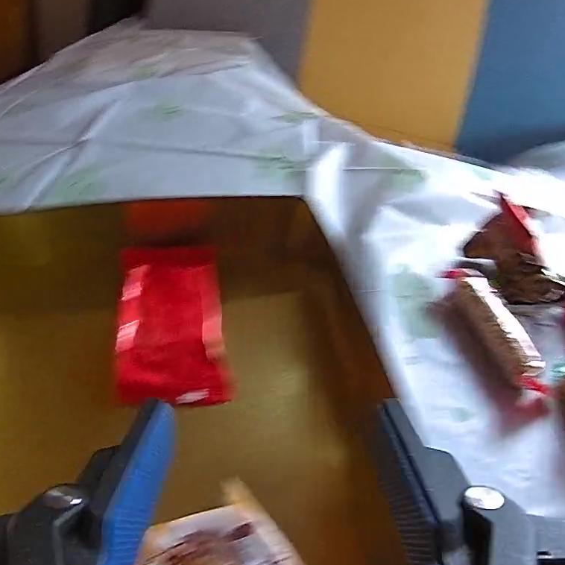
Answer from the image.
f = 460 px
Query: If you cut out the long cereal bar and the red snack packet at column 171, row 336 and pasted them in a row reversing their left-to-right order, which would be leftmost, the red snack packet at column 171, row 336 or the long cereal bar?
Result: The long cereal bar
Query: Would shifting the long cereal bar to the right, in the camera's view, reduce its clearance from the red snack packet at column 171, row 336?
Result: No
